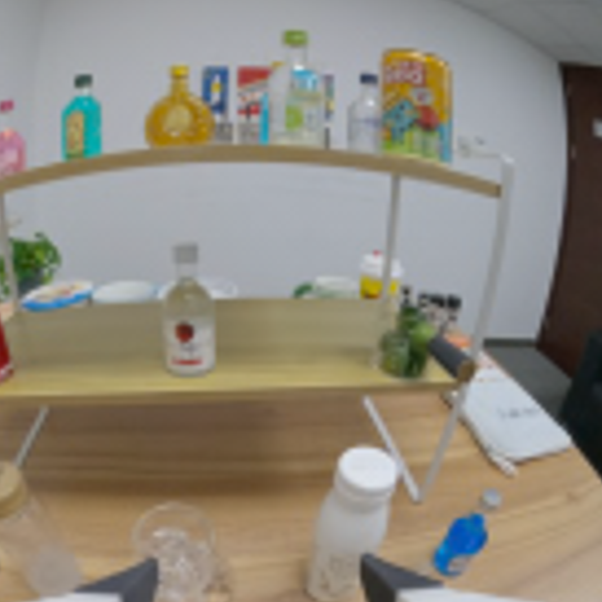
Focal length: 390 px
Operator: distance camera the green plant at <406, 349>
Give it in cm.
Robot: 29.5 cm
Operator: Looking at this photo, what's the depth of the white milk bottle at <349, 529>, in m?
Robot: 0.212 m
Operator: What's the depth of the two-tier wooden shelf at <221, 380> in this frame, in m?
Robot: 0.283 m
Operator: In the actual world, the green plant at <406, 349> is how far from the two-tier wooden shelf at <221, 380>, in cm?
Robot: 14.6 cm
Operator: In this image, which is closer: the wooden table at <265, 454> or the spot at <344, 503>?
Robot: the spot at <344, 503>
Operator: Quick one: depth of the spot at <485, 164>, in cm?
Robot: 219.0 cm
